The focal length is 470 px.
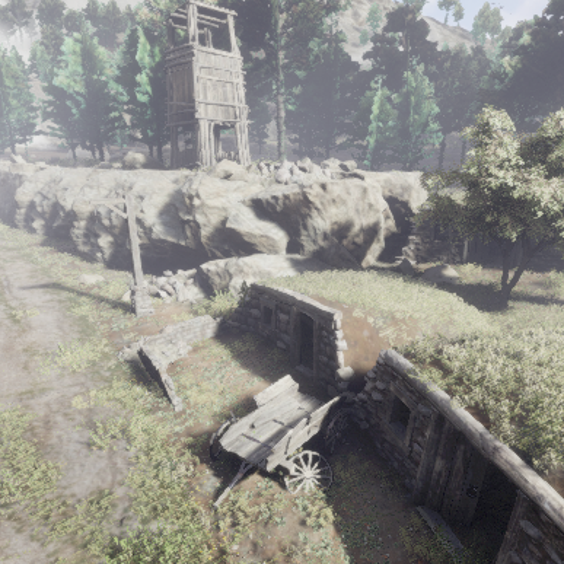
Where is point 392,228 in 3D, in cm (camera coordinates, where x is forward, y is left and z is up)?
(2740, -672, 317)

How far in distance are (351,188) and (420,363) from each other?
13068mm

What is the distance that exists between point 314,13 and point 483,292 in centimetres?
2424

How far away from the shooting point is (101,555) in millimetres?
9072

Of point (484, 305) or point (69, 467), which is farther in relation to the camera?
point (484, 305)

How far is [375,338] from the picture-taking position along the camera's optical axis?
531 inches

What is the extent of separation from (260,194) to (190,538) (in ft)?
53.4

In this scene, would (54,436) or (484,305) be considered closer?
(54,436)

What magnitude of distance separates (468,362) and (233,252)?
14491mm

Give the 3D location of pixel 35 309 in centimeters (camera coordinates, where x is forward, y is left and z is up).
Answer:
(2018, 971, -119)

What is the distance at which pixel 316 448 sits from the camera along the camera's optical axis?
39.4 feet

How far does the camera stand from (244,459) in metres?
10.7

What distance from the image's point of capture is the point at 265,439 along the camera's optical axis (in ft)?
37.1

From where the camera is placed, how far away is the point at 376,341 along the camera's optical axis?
1347 centimetres

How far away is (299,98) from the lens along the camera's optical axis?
40.6 metres

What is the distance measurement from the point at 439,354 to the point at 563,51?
2703 centimetres

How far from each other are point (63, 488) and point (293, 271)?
12.9 metres

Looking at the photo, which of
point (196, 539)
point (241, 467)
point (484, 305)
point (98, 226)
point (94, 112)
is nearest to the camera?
point (196, 539)

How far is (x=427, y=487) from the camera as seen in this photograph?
9.90 metres

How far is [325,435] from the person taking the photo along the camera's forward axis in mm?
11393

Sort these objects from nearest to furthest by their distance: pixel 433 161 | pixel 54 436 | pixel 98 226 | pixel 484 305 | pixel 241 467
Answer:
1. pixel 241 467
2. pixel 54 436
3. pixel 484 305
4. pixel 98 226
5. pixel 433 161

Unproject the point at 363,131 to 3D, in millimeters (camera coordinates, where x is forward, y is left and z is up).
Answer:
(35036, -6285, 11146)
